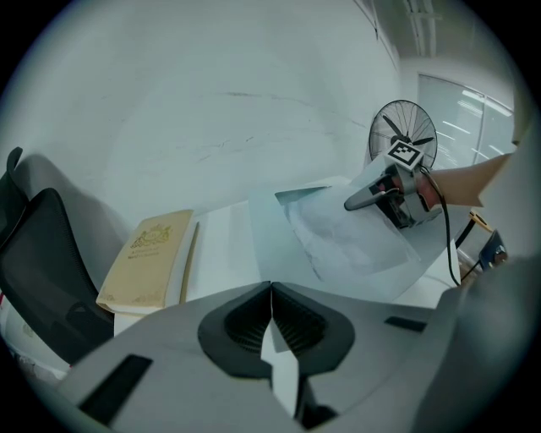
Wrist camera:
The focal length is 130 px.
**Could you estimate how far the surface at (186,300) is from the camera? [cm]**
16.3 cm

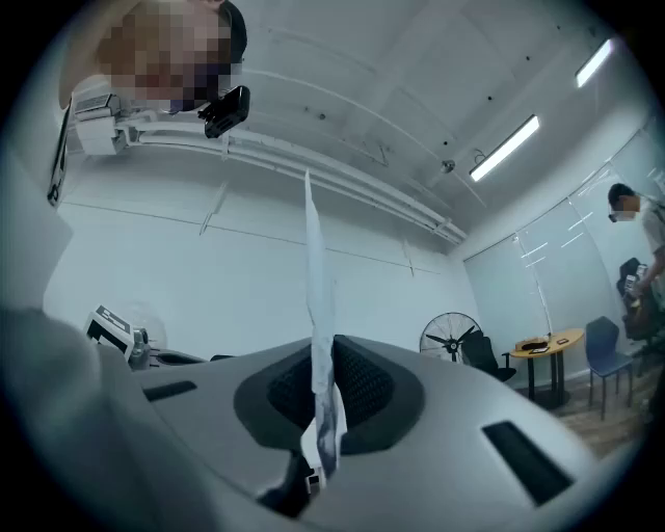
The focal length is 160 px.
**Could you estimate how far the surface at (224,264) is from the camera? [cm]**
108.7 cm

